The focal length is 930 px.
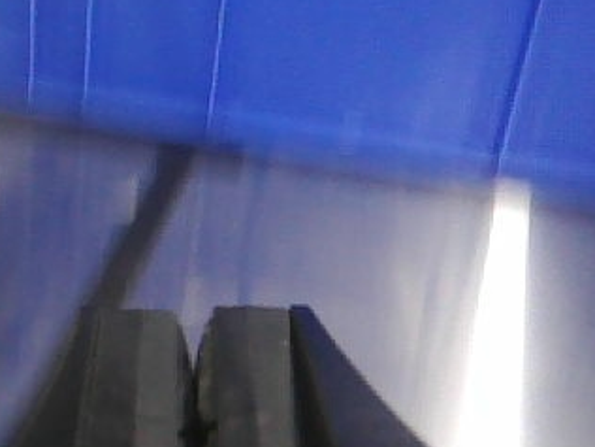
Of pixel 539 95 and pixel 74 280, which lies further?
pixel 539 95

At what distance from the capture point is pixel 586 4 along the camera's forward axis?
42.6cm

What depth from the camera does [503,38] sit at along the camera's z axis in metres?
0.438

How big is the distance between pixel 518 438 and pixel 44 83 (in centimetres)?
28.9

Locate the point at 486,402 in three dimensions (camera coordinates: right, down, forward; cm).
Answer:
(6.2, 5.9, 33.2)

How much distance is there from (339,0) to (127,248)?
0.158 meters

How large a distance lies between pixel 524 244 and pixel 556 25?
0.328ft

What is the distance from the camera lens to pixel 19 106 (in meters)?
0.476

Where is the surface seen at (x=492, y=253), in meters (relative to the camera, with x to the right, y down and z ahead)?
(0.083, 0.012, 0.417)

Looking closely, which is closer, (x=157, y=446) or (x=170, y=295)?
(x=157, y=446)

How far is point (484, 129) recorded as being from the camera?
461mm

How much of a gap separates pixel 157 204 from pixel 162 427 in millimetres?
324

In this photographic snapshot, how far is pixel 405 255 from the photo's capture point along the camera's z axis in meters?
0.404

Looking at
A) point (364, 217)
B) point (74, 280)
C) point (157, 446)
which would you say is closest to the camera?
point (157, 446)

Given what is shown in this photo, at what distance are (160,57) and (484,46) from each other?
156 millimetres

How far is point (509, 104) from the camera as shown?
45.3 cm

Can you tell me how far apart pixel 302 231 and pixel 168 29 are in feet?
0.417

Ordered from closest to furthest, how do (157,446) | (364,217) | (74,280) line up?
(157,446), (74,280), (364,217)

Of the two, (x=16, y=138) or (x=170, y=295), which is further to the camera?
(x=16, y=138)

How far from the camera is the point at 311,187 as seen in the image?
44.2cm

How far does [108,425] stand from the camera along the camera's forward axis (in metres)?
0.088

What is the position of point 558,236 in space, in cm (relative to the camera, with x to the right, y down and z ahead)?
(11.6, 0.5, 43.9)

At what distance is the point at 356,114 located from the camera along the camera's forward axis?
1.525ft
